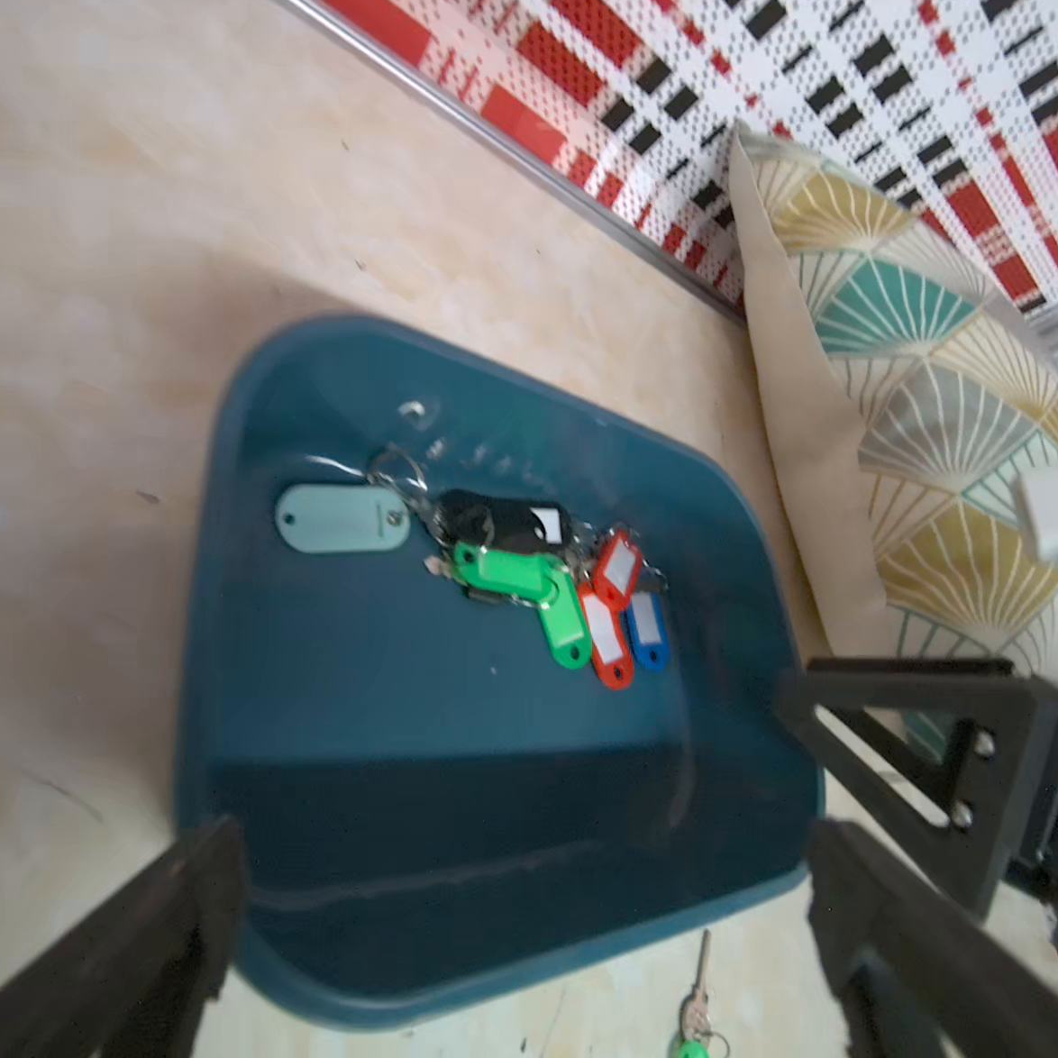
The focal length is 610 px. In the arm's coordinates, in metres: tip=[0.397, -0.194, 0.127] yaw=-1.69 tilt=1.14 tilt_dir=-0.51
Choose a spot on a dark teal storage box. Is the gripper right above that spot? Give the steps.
Dark teal storage box: at (497, 819)
Where the gripper would land: (270, 870)
Gap right in the picture ≈ 0.080 m
Gap up in the picture ≈ 0.017 m
Picture right, in the arm's axes = (cos(yaw), sin(yaw)) = (cos(-1.69), sin(-1.69)) = (-0.119, -0.993)
Picture up, in the arm's axes = (-sin(yaw), cos(yaw)) = (0.993, -0.119)
Move = gap right × picture right + gap up × picture up = 0.080 × (-0.119, -0.993) + 0.017 × (0.993, -0.119) = (0.007, -0.081) m
Target = tip + move = (0.397, -0.194) + (0.007, -0.081) = (0.404, -0.275) m
Length of the move = √(0.007² + (-0.081)²) = 0.081 m
Lined up (within 0.02 m)? 0.081 ≥ 0.02, so no
